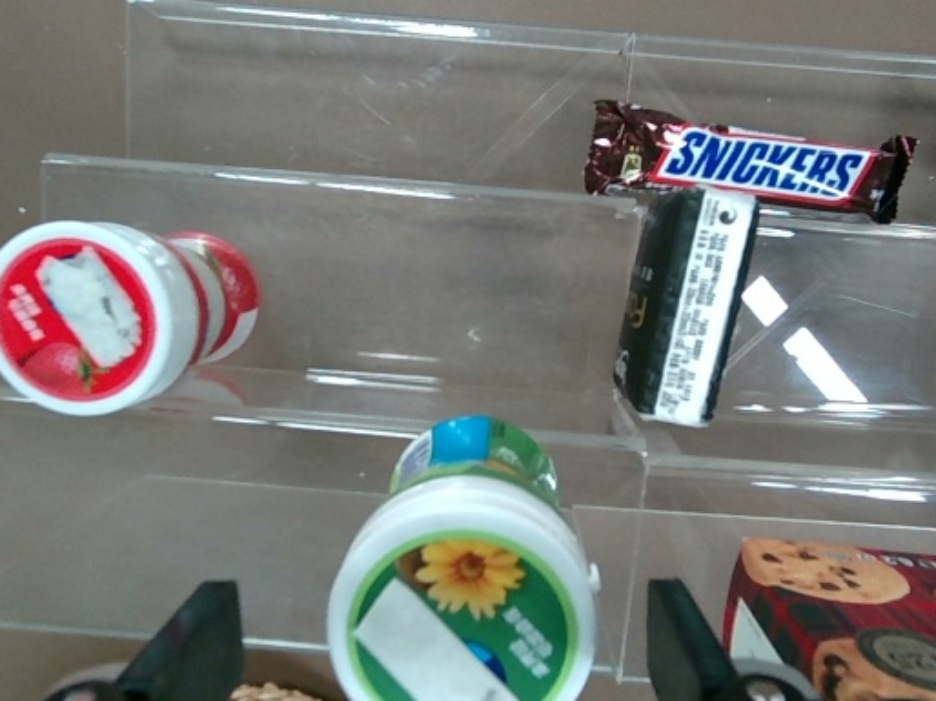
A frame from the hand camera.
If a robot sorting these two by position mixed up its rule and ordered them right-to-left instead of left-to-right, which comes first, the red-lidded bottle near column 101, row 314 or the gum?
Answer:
the gum
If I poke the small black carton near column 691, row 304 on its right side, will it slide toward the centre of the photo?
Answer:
yes
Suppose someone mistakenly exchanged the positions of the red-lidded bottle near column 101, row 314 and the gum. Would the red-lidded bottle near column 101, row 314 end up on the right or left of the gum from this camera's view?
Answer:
right
